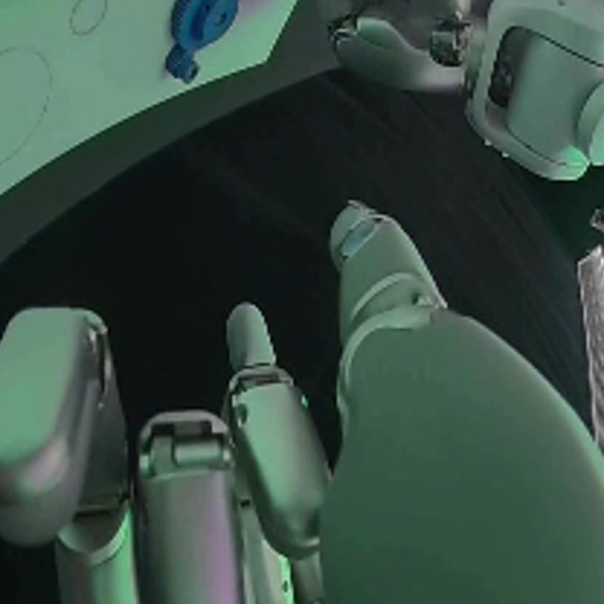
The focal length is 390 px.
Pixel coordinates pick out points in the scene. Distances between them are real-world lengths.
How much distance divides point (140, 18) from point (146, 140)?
13.7 cm

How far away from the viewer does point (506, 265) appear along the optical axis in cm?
171.9

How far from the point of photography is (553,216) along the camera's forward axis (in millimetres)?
2472

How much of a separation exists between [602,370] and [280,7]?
2.17m

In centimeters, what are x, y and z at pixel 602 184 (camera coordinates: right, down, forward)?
(208.3, -76.6, 224.2)

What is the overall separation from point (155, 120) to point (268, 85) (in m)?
0.20

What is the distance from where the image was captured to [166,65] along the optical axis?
0.28m

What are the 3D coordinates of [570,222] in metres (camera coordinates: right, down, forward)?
(1.912, -0.539, 2.413)

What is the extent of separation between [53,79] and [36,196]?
0.09 meters

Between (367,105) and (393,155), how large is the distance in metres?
0.18

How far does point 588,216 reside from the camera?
2.34m

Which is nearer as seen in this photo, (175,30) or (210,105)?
(175,30)

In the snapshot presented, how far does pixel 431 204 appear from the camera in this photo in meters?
1.50

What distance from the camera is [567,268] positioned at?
2.31 m

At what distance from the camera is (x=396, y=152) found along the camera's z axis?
1517 mm

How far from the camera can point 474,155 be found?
2.05 meters

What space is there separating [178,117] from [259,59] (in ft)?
0.35

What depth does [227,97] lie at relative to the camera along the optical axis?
0.43 meters

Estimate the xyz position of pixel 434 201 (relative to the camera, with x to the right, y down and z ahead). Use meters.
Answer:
(0.527, -0.339, 1.531)
